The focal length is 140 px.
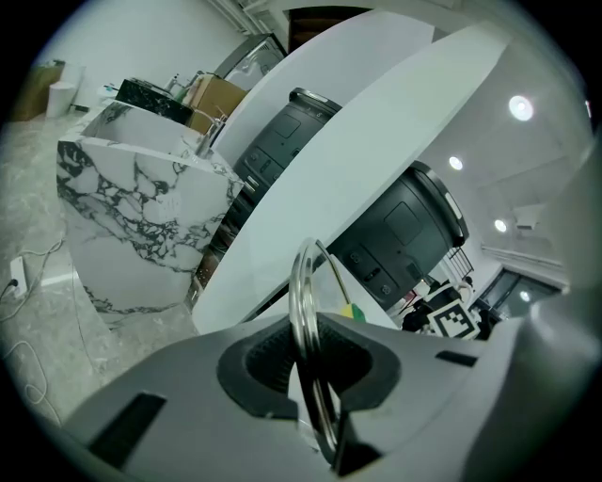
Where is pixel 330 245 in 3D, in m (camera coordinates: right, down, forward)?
(0.125, 0.022, 0.616)

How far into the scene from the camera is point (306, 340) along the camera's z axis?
0.289ft

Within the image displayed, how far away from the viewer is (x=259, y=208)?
39.1 cm

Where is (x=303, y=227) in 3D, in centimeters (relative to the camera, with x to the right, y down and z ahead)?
(0.3, -3.2, 34.6)

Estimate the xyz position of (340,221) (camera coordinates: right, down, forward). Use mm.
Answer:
(85, -42, 312)

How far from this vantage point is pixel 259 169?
0.733 meters

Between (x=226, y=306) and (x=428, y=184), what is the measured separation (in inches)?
37.40

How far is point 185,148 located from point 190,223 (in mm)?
299

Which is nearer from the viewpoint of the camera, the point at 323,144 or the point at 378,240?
the point at 323,144

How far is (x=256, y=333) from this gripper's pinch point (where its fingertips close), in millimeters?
54

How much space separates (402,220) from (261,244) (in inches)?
21.72

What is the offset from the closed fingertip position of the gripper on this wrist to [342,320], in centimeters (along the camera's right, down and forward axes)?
(1.9, -0.1, -2.7)

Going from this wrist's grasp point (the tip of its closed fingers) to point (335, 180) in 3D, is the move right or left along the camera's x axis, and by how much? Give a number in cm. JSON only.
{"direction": "right", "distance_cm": 6.9}

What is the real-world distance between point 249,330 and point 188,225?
1.402ft

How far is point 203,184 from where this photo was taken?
303mm

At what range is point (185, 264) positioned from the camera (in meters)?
0.456

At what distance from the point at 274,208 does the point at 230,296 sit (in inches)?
13.84

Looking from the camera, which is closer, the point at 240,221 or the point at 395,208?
the point at 395,208

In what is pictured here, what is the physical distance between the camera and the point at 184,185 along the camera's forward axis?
0.264 meters

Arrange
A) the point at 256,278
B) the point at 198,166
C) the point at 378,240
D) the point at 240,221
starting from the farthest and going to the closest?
the point at 240,221 > the point at 378,240 > the point at 256,278 > the point at 198,166

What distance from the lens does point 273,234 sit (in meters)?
0.379

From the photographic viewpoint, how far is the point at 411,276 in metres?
0.558

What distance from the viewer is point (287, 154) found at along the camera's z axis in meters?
0.684

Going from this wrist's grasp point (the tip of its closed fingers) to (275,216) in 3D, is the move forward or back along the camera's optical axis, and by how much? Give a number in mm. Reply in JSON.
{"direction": "forward", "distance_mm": 263}

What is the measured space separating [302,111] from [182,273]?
1015mm

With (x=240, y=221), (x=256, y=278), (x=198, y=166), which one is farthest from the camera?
(x=240, y=221)

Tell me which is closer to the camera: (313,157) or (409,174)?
(313,157)
